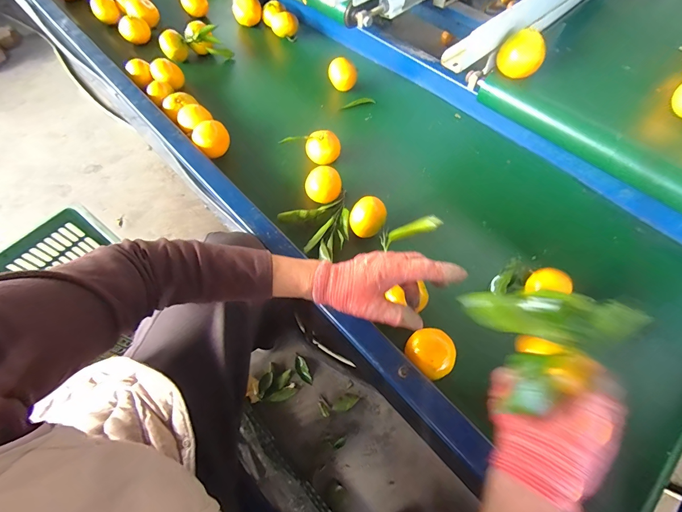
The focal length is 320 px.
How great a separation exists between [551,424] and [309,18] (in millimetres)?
1013

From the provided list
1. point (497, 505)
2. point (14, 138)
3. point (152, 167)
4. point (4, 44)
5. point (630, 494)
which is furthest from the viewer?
point (4, 44)

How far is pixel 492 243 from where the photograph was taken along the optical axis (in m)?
0.560

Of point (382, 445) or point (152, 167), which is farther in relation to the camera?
point (152, 167)

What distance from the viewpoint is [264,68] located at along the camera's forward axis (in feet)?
2.594

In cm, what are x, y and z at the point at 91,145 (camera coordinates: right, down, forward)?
(-100.8, -44.7, 131.0)

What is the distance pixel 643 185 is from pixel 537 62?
0.743 ft

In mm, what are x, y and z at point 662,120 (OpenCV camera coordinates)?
(471, -197, 473)

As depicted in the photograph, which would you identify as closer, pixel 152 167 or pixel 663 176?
pixel 663 176

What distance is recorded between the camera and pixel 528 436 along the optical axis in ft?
0.970

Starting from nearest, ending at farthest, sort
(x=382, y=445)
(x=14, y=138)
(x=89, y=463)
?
(x=89, y=463) < (x=382, y=445) < (x=14, y=138)

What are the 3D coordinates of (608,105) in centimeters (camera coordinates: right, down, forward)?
(40.9, -23.0, 49.6)

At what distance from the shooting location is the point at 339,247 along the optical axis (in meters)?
0.530

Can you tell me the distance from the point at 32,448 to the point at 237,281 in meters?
0.208

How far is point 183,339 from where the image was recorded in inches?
16.52

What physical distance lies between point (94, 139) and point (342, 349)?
1340mm

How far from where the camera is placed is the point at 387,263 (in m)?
0.362

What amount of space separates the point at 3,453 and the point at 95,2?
1021 millimetres

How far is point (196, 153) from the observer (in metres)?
0.611

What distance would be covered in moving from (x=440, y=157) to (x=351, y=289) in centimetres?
41.5

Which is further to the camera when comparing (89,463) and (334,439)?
(334,439)

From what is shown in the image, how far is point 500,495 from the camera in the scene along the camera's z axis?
0.288m

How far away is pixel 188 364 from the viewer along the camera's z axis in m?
0.416
